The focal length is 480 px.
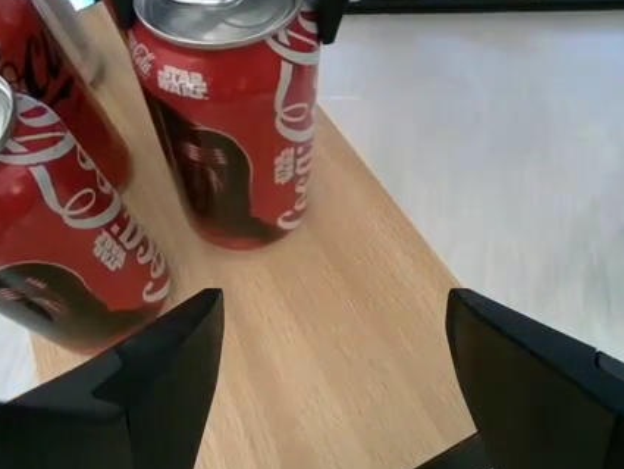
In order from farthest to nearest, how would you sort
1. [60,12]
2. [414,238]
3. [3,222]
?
[60,12], [414,238], [3,222]

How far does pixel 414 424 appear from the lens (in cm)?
19.1

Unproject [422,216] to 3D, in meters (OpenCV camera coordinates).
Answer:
(0.093, -0.015, 0.412)

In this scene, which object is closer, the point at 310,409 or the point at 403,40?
the point at 310,409

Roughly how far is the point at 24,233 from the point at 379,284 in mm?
149

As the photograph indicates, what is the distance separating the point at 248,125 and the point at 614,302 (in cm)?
32.7

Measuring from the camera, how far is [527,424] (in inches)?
2.95

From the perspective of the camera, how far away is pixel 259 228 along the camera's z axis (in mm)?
217

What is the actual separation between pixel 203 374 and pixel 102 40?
0.333 meters

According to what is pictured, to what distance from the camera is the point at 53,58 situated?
0.659 ft

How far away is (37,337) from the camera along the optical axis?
22.9 centimetres

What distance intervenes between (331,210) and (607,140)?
0.317m

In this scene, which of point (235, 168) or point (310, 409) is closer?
point (235, 168)

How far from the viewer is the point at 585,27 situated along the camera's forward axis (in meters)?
0.503

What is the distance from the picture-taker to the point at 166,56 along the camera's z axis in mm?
142

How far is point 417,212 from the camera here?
414 mm

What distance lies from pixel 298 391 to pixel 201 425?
117mm

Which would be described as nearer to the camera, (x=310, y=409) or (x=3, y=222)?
(x=3, y=222)

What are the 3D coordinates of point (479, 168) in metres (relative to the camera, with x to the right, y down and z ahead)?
(0.147, -0.059, 0.432)

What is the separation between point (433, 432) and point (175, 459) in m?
0.137

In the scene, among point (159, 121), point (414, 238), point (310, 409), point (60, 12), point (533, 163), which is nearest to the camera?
point (159, 121)

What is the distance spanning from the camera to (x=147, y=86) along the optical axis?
0.507ft

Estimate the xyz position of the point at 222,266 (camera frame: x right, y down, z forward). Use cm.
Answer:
(-4.5, 1.6, 23.7)
